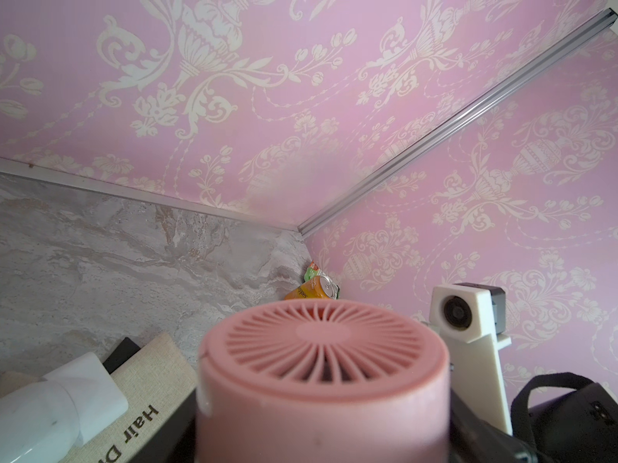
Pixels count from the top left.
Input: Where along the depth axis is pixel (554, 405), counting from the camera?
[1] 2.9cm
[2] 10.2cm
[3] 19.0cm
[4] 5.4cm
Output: [3] 19.0cm
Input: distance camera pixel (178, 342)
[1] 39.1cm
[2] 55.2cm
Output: [1] 39.1cm
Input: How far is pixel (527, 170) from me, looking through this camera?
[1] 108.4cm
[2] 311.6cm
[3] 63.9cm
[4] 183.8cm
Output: [3] 63.9cm
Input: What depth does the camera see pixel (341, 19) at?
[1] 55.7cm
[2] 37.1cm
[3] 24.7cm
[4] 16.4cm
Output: [2] 37.1cm
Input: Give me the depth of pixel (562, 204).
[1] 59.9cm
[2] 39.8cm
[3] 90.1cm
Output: [1] 59.9cm
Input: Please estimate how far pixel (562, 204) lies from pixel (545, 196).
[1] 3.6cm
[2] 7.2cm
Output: [1] 3.6cm
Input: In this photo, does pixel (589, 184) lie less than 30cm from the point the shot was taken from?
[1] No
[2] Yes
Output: [1] No
